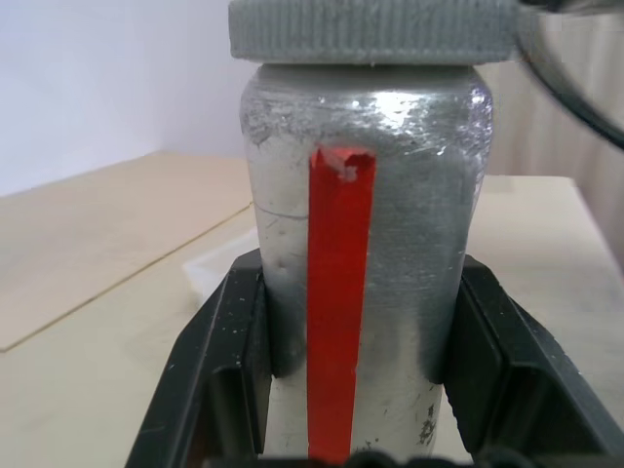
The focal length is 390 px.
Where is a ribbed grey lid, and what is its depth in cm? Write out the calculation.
Pixel: (271, 31)
Opposite edges: (229, 32), (514, 32)
Size in pixels = 514 - 229 = 285 px
True size ≈ 4.4 cm
Depth = focal length · true size / size in pixels = 390 · 4.4 / 285 = 6.0 cm
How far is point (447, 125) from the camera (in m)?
0.059
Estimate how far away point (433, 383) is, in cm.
8.1
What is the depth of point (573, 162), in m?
0.829
